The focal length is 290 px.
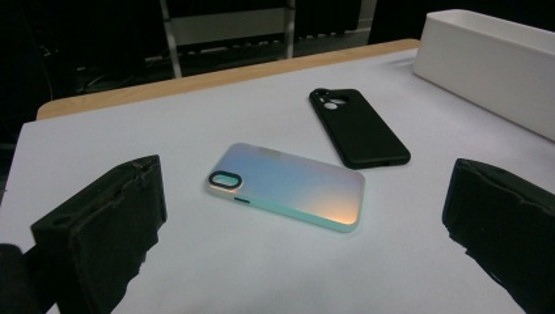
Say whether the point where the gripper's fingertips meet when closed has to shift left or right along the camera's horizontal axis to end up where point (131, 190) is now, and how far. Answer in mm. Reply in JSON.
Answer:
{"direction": "left", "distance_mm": 46}

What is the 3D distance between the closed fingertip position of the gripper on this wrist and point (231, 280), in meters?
0.132

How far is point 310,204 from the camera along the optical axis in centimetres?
25.2

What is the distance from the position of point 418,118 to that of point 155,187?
1.268 feet

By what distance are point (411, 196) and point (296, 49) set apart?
223.0cm

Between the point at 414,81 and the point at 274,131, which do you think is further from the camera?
the point at 414,81

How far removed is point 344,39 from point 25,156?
2.619 metres

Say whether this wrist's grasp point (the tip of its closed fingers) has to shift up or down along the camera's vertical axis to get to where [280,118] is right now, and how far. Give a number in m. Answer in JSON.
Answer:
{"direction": "up", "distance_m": 0.059}

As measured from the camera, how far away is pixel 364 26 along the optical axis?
2.712 metres

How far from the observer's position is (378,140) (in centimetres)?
32.8

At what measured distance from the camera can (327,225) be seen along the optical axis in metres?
0.243

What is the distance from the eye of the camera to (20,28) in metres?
1.034

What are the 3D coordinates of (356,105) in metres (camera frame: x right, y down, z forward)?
(0.108, -0.071, 0.388)

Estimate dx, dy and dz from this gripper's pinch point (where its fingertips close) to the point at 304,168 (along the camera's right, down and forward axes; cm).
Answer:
(1.8, 0.4, 17.6)

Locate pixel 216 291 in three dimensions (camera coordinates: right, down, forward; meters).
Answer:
(-0.043, 0.095, 0.201)

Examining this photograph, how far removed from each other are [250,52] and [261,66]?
5.799ft

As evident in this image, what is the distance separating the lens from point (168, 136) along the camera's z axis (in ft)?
1.100

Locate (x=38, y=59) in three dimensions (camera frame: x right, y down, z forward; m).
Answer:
(-0.946, -0.388, 1.117)

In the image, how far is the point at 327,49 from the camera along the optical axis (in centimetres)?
233.4

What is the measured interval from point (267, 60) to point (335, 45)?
0.693m

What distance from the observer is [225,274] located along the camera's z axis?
0.210 m

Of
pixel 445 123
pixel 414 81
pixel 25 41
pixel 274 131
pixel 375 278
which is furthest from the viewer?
pixel 25 41

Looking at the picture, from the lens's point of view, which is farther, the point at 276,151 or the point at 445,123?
the point at 445,123

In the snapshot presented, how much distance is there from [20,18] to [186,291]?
4.357ft

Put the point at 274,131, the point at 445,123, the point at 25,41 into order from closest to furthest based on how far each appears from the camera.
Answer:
1. the point at 274,131
2. the point at 445,123
3. the point at 25,41

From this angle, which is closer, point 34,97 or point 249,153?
point 249,153

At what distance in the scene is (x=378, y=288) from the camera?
20.6cm
